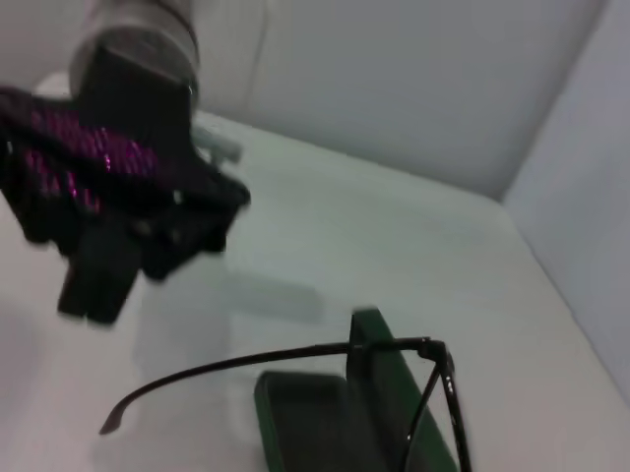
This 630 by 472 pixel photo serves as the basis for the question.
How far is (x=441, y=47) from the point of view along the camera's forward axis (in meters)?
0.720

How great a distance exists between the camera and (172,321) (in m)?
0.438

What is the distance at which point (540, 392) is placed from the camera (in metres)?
0.514

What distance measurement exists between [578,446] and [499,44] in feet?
1.534

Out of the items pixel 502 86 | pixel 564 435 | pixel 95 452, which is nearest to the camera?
pixel 95 452

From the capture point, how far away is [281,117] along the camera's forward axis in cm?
76.2

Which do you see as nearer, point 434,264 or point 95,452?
point 95,452

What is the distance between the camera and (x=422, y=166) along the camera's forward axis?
0.818 m

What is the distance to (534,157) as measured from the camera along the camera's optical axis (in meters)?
0.756

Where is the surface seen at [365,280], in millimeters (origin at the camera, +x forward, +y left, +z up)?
(566, -42, -41)

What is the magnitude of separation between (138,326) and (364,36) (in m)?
0.453

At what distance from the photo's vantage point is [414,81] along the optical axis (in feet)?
2.436

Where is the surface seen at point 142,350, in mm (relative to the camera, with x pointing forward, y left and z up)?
(406, 122, -76)

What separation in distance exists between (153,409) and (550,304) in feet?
1.473

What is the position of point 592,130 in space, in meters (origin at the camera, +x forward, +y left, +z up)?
(0.656, -0.295, 0.118)

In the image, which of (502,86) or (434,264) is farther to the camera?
(502,86)

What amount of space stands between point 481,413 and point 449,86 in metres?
0.433

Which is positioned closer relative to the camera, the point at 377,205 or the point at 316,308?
the point at 316,308

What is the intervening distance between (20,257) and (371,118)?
46.9 cm

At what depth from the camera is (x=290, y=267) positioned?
0.542 meters

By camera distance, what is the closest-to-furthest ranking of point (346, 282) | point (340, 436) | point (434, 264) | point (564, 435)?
point (340, 436) → point (564, 435) → point (346, 282) → point (434, 264)

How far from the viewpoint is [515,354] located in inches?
21.62

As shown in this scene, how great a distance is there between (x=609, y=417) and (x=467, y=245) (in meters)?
0.244
